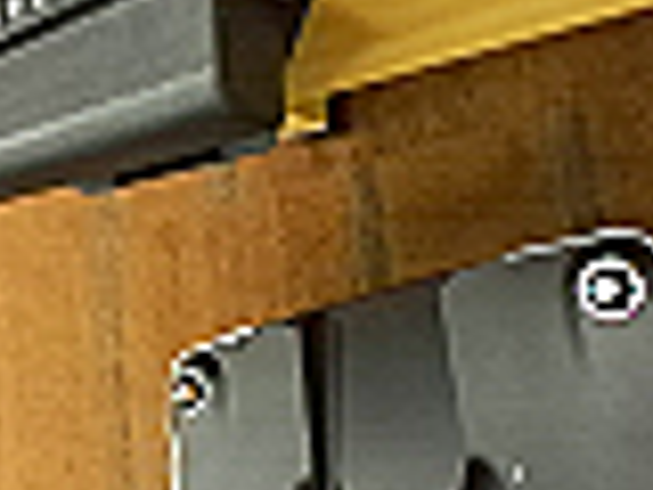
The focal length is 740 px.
1. What distance is the dark ribbed block at (77, 61) from the camera at?
A. 18.4 in
B. 11.2 in
C. 30.4 in
B.
2. What distance is the surface at (240, 379) from the camera at?
A. 17.2 in
B. 35.0 in
C. 24.5 in
D. 12.0 in
B.
3. What distance is the surface at (518, 396) from the camera at?
A. 119.4 in
B. 26.1 in
C. 55.9 in
D. 255.2 in
B.
4. What distance is the surface at (322, 371) from the camera at?
A. 65.7 in
B. 33.4 in
B.
5. What distance is the surface at (4, 12) from the camera at?
A. 24.6 in
B. 12.0 in
B.
